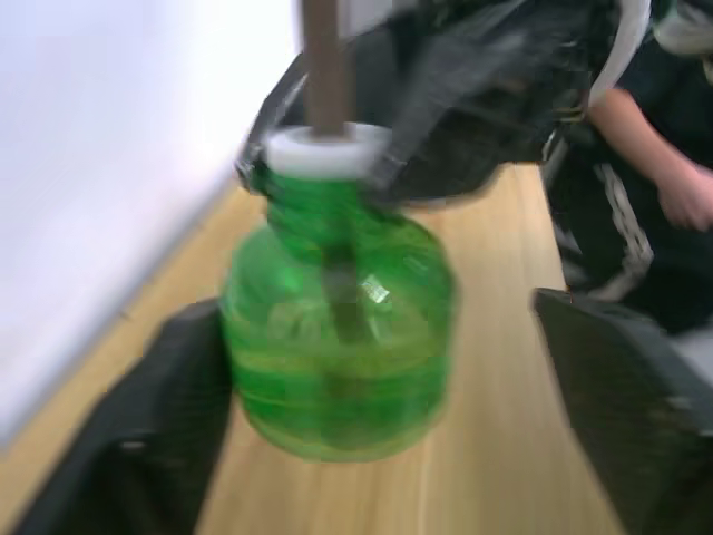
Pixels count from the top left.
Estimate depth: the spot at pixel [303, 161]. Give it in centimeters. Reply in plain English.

The spot at pixel [303, 161] appears at a camera distance of 6 cm.

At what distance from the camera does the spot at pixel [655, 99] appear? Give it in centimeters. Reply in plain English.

In camera coordinates, the spot at pixel [655, 99] has a depth of 81 cm.

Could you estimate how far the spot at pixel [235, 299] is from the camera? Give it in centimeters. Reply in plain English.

The spot at pixel [235, 299] has a depth from the camera of 8 cm.

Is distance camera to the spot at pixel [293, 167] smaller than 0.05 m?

No

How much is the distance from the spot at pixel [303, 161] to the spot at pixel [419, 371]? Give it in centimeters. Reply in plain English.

Going straight from the spot at pixel [303, 161] to the spot at pixel [419, 371] covers 4 cm.

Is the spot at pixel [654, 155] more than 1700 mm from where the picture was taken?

No

